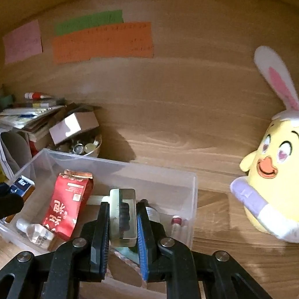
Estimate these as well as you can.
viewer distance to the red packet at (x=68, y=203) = 23 cm
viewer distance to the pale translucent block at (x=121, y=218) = 10 cm
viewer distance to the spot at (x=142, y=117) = 34 cm
